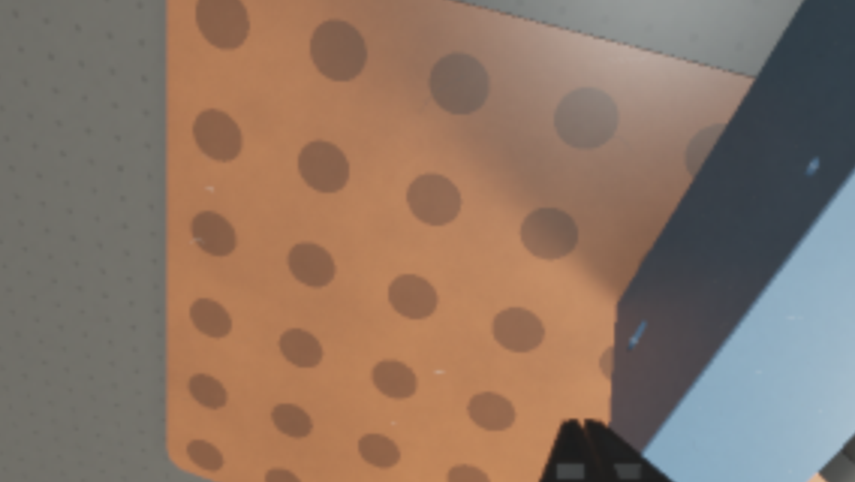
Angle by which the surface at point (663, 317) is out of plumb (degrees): 0 degrees
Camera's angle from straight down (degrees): 30 degrees
